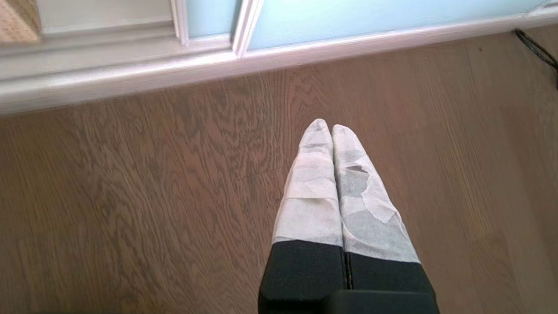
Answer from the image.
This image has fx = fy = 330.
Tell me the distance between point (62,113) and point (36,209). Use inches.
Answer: Around 7.0 inches.
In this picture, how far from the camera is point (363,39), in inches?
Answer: Around 28.9 inches.
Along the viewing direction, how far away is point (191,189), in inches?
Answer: Around 26.3 inches.
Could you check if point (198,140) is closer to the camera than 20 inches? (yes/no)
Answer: No.
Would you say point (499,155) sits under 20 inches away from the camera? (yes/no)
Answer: No.
